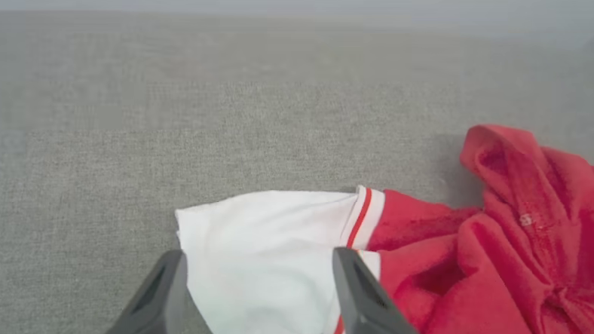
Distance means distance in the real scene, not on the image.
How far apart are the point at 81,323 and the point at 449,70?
1.113 ft

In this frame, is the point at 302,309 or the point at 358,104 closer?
the point at 302,309

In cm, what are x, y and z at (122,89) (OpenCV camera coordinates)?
(-12.9, -5.8, 26.8)

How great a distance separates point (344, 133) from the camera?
27.6 cm

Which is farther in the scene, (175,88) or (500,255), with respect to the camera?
(175,88)

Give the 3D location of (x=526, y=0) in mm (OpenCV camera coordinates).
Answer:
(340, -248, 591)

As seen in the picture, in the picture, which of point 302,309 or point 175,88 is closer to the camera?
point 302,309

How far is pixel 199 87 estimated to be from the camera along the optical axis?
281mm

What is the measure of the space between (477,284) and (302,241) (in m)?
0.088

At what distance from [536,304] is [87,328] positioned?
8.78 inches

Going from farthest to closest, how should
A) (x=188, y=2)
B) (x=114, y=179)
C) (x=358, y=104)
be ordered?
(x=188, y=2) → (x=358, y=104) → (x=114, y=179)

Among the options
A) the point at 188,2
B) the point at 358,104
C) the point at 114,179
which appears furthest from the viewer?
the point at 188,2

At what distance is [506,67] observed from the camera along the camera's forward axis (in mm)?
363

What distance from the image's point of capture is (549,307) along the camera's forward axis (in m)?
0.186

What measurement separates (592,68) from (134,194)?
448 mm

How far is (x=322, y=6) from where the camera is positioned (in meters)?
0.524

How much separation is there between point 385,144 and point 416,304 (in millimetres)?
123

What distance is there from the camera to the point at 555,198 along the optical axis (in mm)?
202

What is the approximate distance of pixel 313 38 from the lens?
34.0 cm

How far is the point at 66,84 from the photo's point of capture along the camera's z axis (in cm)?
26.4

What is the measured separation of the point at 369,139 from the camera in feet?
0.911

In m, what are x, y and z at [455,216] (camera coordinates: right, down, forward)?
(0.097, 0.031, 0.235)

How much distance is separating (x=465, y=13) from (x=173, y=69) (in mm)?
482
